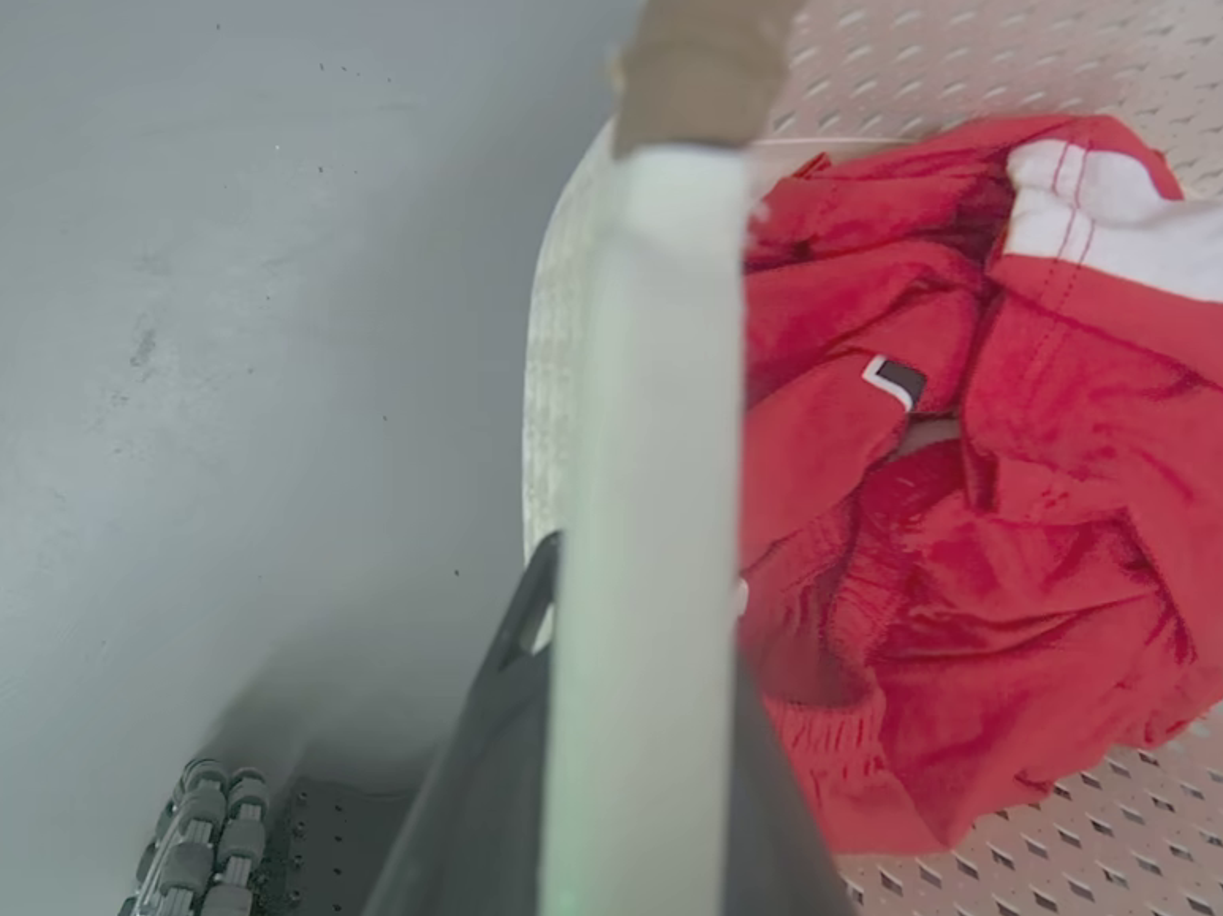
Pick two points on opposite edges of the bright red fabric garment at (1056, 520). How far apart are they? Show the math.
True size: about 18.3 cm
Edge pixels: (951, 128), (1117, 747)
Apparent size = sqrt((1117 - 951)^2 + (747 - 128)^2) = 641 px
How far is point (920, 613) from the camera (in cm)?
21.6
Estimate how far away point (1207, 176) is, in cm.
22.6
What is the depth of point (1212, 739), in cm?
26.4
